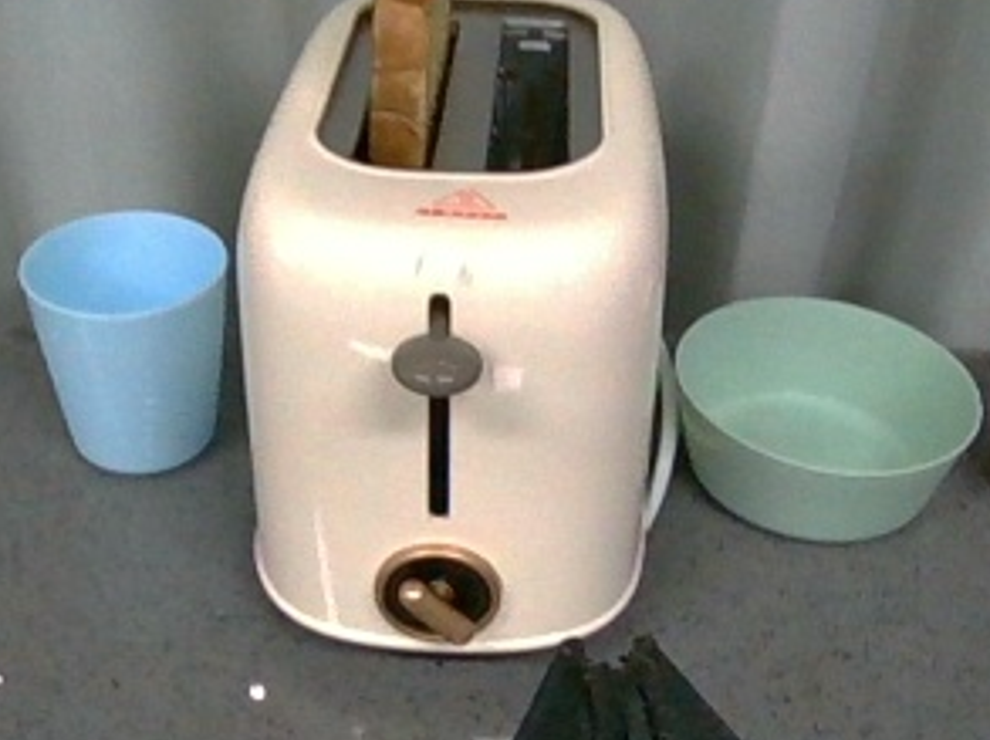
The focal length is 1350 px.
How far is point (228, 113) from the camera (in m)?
0.610
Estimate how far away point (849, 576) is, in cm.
50.4
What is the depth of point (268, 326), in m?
0.388
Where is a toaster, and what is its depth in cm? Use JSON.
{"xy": [461, 440], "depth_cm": 39.0}
